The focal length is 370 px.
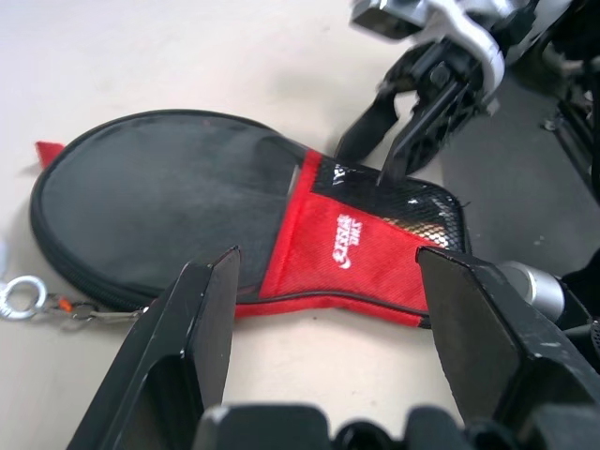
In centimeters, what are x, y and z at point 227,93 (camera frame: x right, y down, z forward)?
(-6.4, -11.8, 32.5)

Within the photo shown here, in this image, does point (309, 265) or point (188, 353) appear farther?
point (309, 265)

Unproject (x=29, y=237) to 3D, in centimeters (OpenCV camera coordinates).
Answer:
(-15.7, 0.6, 21.3)

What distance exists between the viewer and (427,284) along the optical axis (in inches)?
3.94

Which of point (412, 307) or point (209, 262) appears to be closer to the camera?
point (209, 262)

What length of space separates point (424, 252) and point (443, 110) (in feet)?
0.501

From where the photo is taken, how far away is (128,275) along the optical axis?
19.4 cm

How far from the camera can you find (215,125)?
0.285 metres

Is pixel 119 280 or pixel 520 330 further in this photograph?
pixel 119 280

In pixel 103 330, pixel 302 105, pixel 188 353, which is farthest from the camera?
pixel 302 105

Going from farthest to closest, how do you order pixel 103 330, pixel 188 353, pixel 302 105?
pixel 302 105 → pixel 103 330 → pixel 188 353

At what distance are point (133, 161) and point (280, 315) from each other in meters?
0.144

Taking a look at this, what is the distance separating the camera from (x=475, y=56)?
0.714 feet

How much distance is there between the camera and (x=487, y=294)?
7.1 cm

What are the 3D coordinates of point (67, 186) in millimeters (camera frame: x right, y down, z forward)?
(-141, -25, 223)

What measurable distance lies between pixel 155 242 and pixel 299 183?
0.099 m

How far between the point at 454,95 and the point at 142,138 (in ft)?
0.694

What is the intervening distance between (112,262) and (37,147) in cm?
10.9

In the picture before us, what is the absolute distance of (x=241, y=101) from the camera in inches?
12.61

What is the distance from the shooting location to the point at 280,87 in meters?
0.338

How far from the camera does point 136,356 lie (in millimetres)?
61

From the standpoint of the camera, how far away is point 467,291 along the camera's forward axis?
0.077 metres

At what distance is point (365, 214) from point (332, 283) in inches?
2.11
